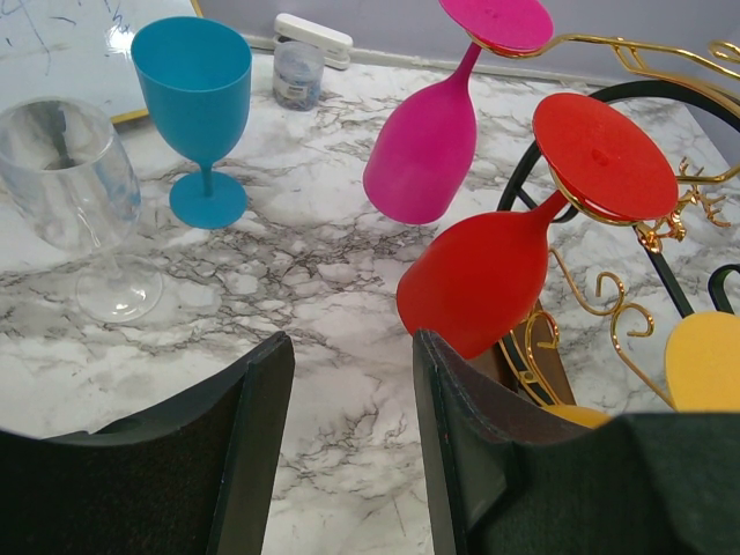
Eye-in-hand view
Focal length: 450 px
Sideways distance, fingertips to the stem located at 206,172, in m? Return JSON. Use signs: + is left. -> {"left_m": 0.146}
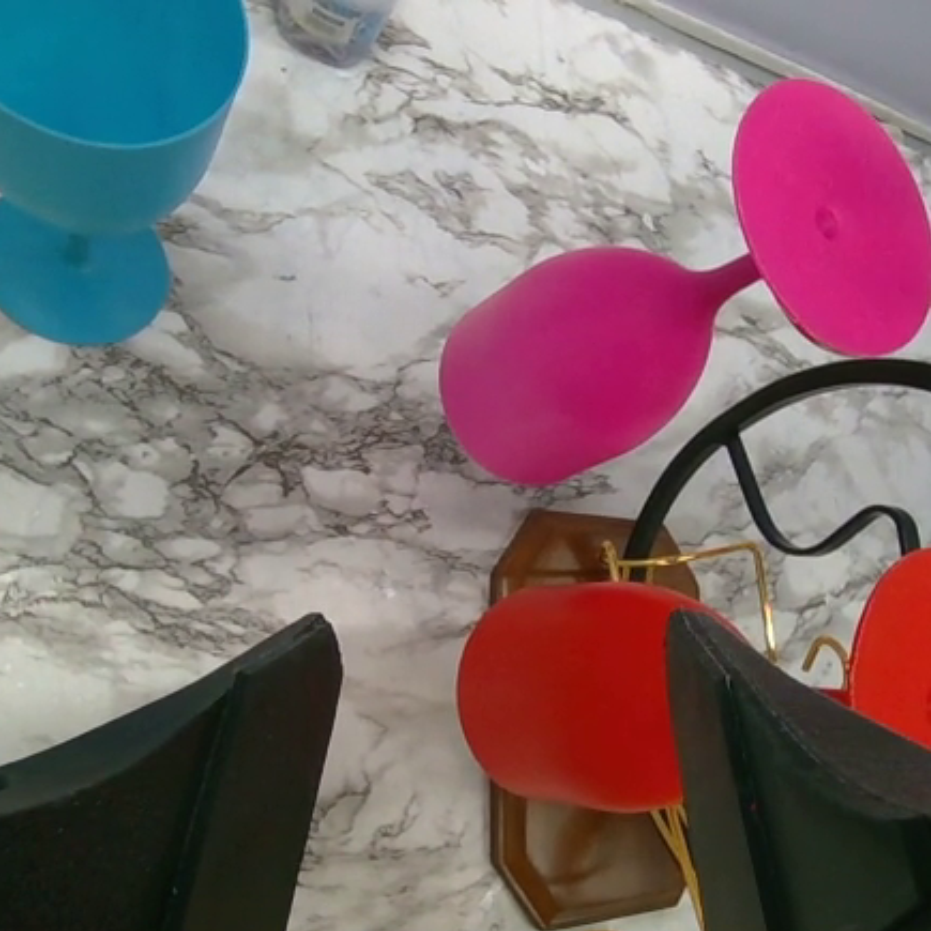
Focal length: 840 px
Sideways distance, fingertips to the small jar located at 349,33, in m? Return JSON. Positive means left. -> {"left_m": 0.086}
